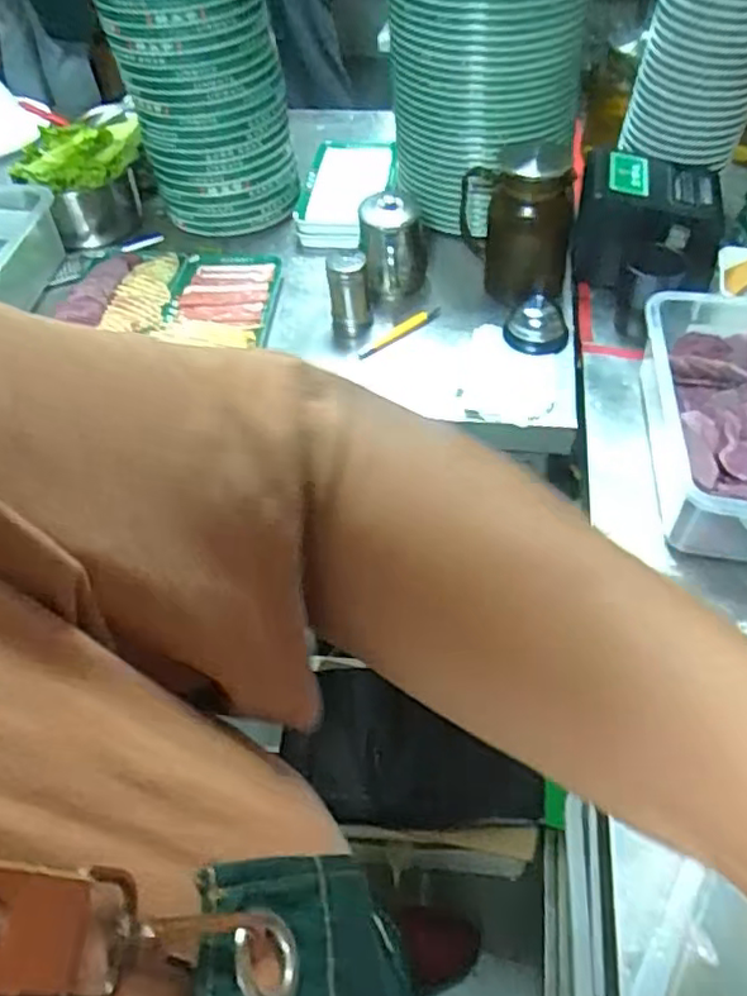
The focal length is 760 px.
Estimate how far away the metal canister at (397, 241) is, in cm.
99.9
